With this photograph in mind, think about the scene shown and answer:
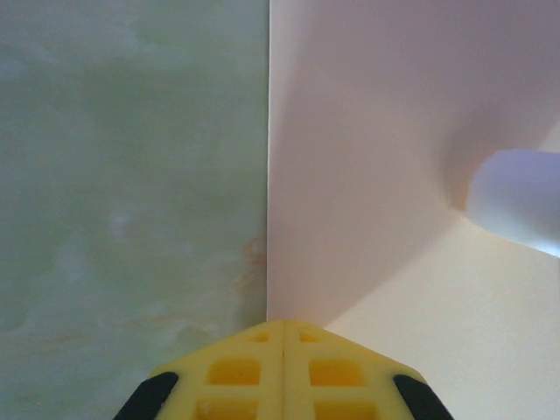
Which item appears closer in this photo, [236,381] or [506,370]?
[236,381]

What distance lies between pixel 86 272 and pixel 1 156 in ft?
0.098

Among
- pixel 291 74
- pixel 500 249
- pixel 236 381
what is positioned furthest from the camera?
pixel 500 249

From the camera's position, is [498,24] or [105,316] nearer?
[105,316]

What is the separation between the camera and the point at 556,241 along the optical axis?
0.254 feet

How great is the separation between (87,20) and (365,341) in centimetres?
11.0

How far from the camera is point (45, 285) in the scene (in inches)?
2.92

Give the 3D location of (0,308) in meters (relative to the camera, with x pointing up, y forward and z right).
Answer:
(-0.021, 0.071, -0.058)

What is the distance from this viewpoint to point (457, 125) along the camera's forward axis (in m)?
0.107

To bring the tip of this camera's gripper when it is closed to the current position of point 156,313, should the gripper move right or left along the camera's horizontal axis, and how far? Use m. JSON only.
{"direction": "left", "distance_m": 0.031}

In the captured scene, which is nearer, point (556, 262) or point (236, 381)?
point (236, 381)

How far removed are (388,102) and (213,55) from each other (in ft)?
0.169

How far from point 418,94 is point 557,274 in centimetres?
8.3

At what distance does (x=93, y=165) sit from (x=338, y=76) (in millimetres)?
68

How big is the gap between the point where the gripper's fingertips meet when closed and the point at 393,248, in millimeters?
38

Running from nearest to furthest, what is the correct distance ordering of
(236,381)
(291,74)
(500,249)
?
(236,381), (291,74), (500,249)

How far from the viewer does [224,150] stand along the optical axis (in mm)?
89

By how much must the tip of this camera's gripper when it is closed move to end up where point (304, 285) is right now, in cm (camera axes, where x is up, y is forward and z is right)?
(0.9, 0.0, 0.6)

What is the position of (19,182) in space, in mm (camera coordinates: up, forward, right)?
(6, 72, -55)

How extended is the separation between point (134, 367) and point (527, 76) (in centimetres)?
14.7

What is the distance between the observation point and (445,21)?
0.105 meters

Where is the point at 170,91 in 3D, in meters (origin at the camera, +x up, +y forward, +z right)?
(0.029, 0.083, -0.027)

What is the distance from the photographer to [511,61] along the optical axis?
11.2 centimetres

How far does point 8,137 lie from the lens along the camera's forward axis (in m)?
0.071

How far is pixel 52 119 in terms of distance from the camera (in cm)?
7.4

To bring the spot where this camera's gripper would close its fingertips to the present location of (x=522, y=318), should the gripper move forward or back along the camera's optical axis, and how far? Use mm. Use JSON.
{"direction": "forward", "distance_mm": 24}

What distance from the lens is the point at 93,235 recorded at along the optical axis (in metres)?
0.078
